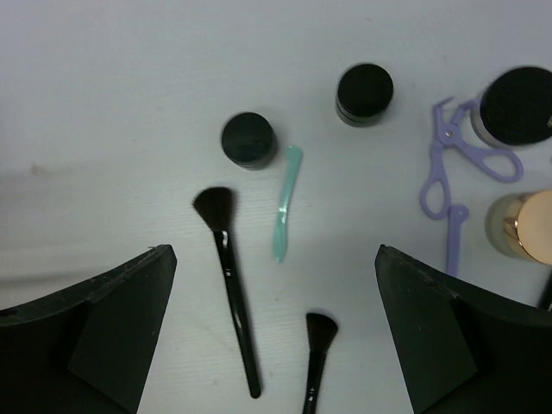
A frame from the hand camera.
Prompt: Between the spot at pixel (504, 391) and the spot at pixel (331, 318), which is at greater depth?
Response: the spot at pixel (331, 318)

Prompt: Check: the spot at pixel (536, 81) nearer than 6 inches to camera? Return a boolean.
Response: false

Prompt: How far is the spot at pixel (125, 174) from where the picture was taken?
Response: 12.9 inches

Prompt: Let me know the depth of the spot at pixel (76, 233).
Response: 13.1 inches

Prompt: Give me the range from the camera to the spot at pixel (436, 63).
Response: 11.6 inches

